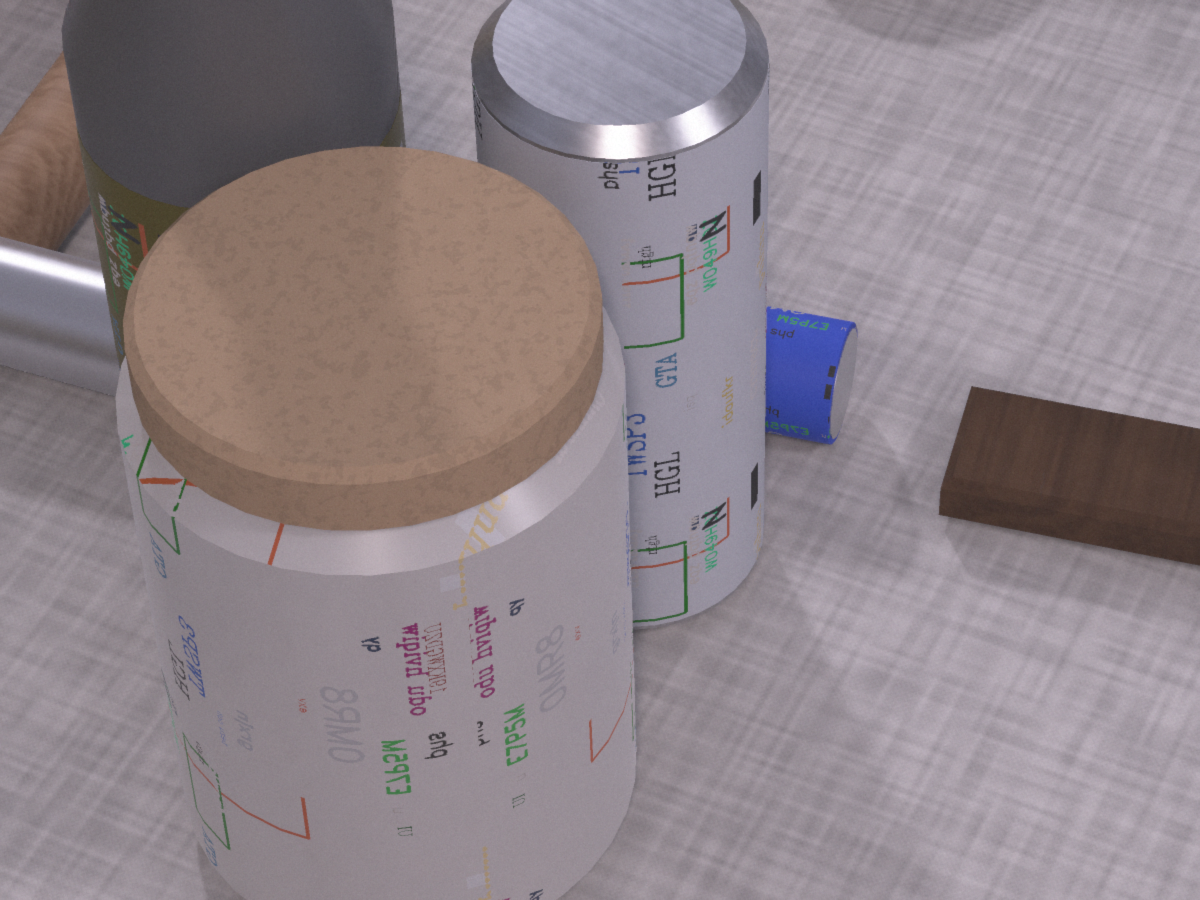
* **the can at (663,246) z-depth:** 24.7 inches
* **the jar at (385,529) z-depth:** 22.6 inches
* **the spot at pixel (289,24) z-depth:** 24.1 inches
